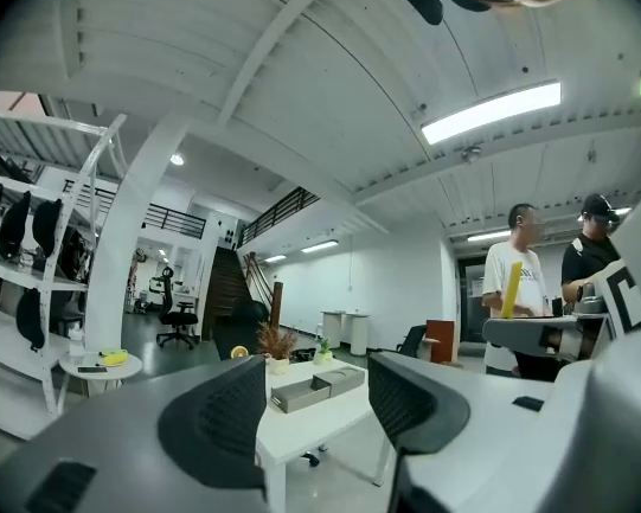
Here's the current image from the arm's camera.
Question: Estimate the distance from the camera to the point at 486,200.
Answer: 7.1ft.

Question: What's the 3D distance the point at 410,196 to the point at 225,333?
Answer: 9.5ft.

Question: For this image, determine the depth of the point at 308,159.
Answer: 6.9ft.

Question: How far from the camera would you say the point at 415,321 is?
Answer: 8.9ft.

